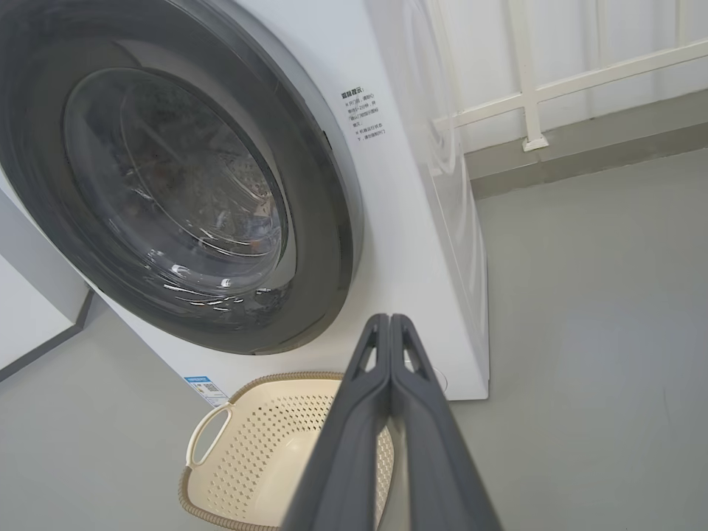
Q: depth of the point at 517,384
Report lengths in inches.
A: approximately 22.2 inches
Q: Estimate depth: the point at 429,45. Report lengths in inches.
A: approximately 20.7 inches
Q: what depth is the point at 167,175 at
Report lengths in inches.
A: approximately 20.9 inches
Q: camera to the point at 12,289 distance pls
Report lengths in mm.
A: approximately 1422 millimeters
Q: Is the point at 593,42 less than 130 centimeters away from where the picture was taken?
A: yep
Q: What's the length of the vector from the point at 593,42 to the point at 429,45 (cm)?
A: approximately 70.3 centimeters
